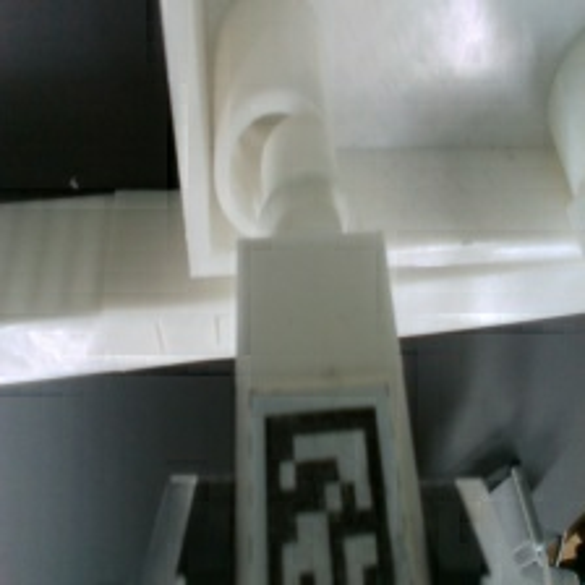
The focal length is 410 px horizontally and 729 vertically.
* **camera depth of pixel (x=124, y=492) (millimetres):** 272
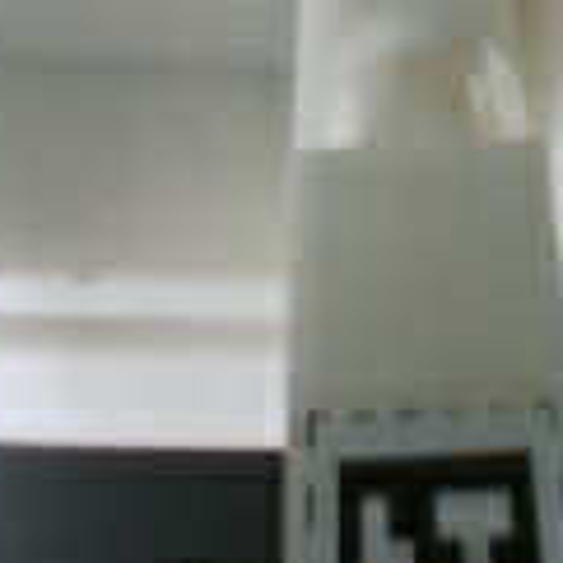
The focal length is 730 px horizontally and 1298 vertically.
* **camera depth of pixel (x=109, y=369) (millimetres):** 138
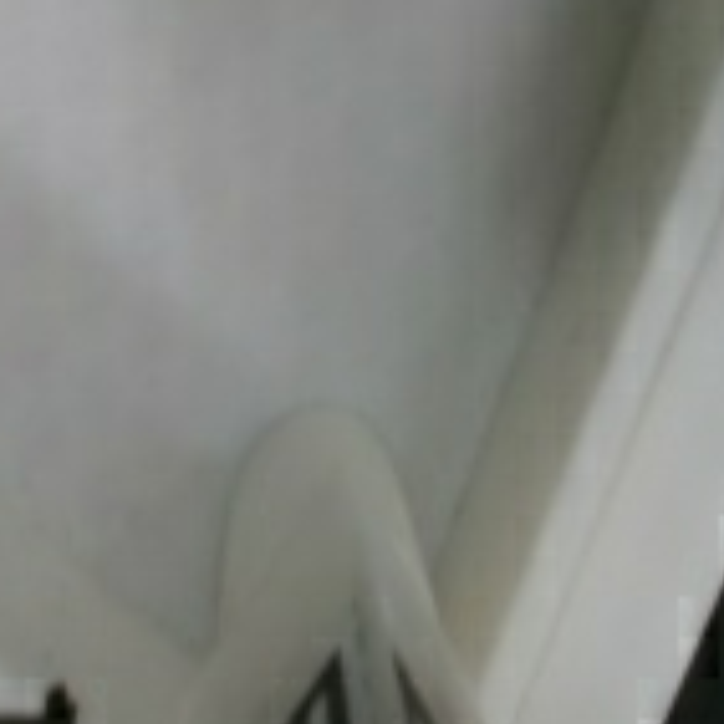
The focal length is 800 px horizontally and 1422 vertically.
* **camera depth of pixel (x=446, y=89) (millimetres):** 130
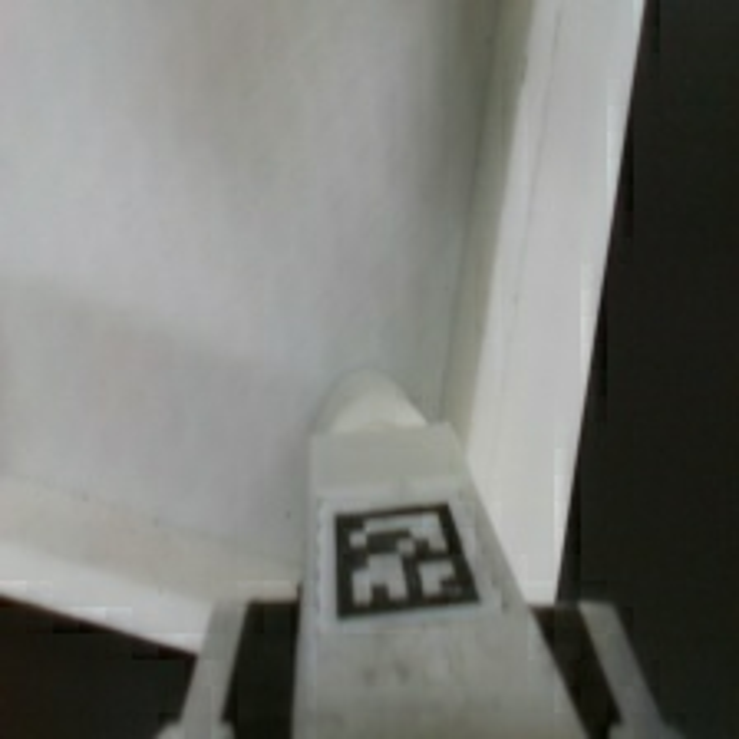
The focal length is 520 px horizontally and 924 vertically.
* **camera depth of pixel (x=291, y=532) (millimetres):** 150
